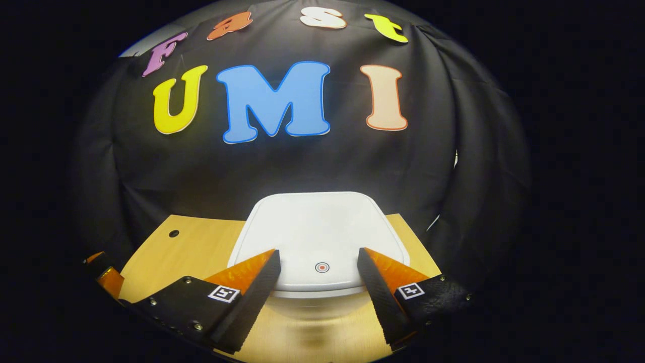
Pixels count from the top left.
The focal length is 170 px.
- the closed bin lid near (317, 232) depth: 0.21 m
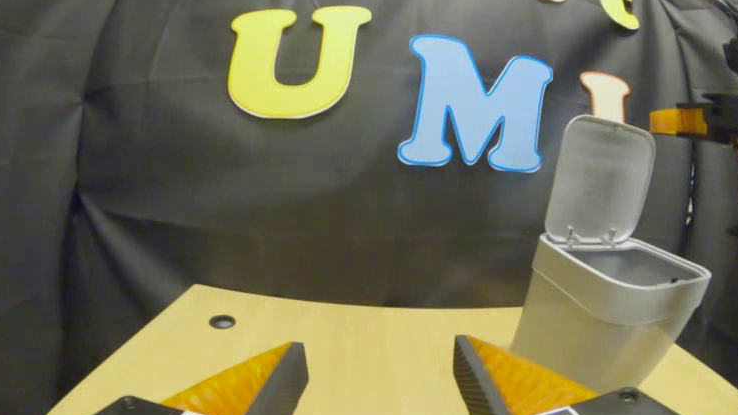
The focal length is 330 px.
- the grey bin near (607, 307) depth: 0.26 m
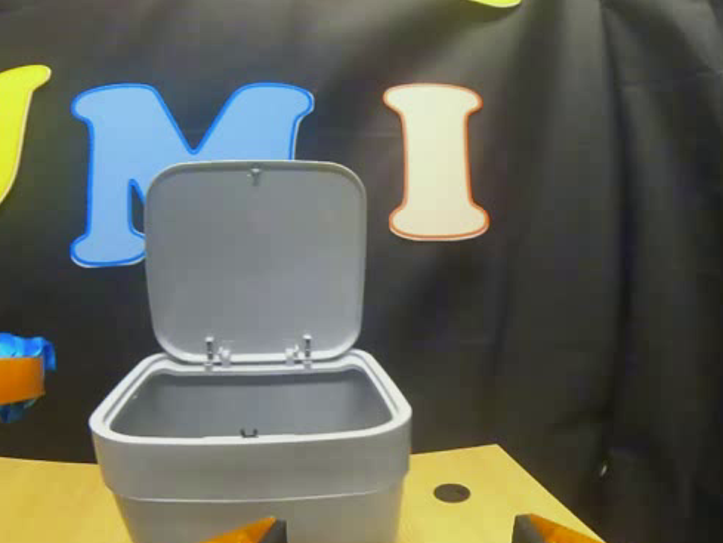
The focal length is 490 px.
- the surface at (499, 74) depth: 0.77 m
